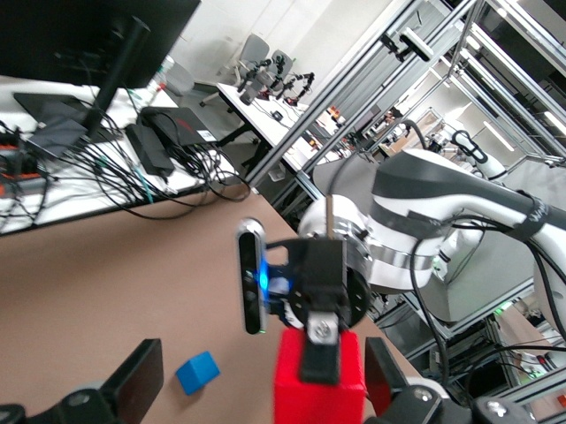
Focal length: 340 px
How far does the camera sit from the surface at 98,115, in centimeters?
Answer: 87.7 cm
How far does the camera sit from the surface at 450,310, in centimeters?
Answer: 194.2 cm
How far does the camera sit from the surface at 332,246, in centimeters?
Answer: 31.6 cm
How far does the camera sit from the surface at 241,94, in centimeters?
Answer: 210.2 cm
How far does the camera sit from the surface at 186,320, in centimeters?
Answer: 74.1 cm
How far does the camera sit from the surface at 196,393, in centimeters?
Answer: 64.2 cm
